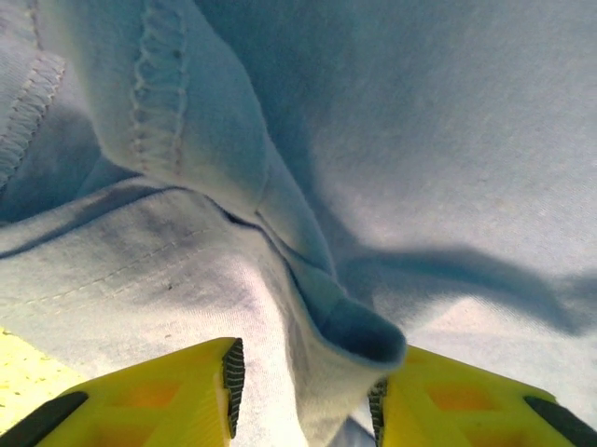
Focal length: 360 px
Find out if the point at [76, 127] is farther than 20 cm from the camera
No
how far apart the point at [112, 188] and the point at [541, 36]
Round it.
That's roughly 12 cm.
Work out how far the point at [458, 237] is from the point at [372, 87]. Round it.
approx 6 cm
Please verify whether the lens is less than 20 cm from the point at [112, 188].
Yes
The point at [458, 237] or the point at [541, 36]: which one is farther away from the camera?
I think the point at [458, 237].
Which one is less deep in the scene, the point at [447, 199] or the point at [372, 87]?
The point at [372, 87] is the nearer one.
What's the camera's distance to the point at [46, 49]? Round it.
8 cm, roughly.
Any idea how far the point at [46, 49] is from the point at [447, 199]? Round it.
My estimate is 11 cm.
